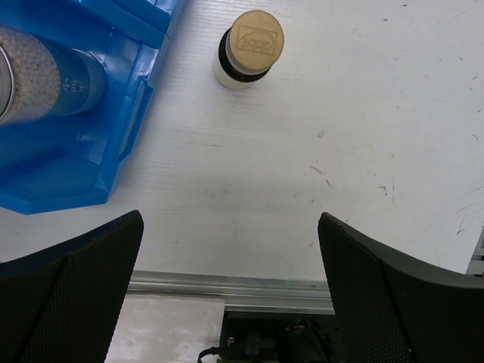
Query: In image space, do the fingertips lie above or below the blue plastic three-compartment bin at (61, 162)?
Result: Below.
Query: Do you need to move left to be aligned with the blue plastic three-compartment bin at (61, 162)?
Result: Yes.
